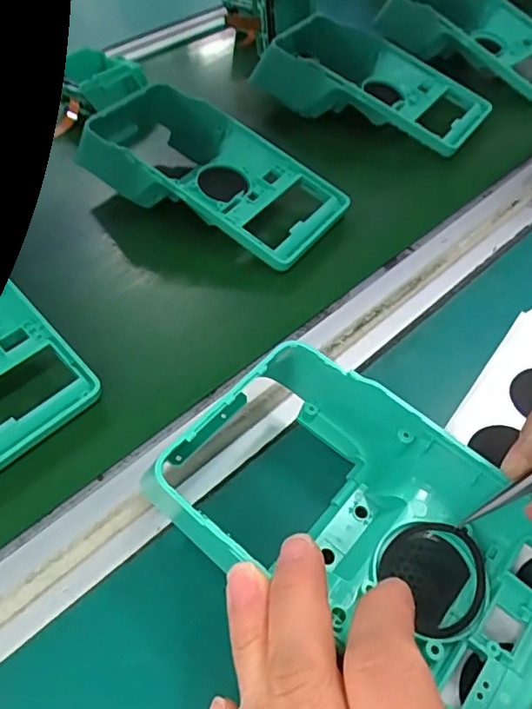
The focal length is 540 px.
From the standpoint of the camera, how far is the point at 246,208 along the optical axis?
1.134ft

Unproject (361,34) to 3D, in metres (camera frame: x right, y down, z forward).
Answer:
(0.080, -0.269, 0.454)

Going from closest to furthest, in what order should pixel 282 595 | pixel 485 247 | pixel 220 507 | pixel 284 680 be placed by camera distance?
pixel 284 680 < pixel 282 595 < pixel 220 507 < pixel 485 247

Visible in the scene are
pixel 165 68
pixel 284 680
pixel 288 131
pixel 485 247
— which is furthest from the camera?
pixel 165 68

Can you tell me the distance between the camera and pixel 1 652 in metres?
0.197

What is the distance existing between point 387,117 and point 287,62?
3.55 inches

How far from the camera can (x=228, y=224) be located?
0.331 meters

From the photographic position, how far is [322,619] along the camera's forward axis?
5.34 inches

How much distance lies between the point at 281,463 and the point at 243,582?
0.087 metres

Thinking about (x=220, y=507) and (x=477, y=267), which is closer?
(x=220, y=507)

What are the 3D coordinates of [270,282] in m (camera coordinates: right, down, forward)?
(0.003, -0.044, 0.328)

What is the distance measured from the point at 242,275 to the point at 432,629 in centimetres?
22.5

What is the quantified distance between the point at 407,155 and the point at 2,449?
34.2 centimetres

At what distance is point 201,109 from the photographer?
38.4cm

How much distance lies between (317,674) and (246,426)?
139mm

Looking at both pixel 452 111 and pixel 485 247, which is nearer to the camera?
pixel 485 247

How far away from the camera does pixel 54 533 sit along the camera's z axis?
23.0cm

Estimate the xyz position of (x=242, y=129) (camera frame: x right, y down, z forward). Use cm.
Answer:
(-1.7, -15.6, 37.3)

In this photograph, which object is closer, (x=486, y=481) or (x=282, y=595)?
(x=282, y=595)

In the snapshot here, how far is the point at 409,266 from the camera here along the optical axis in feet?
1.061

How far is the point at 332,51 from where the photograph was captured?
46.1 centimetres

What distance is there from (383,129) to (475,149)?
75 mm

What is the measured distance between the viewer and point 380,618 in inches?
5.19
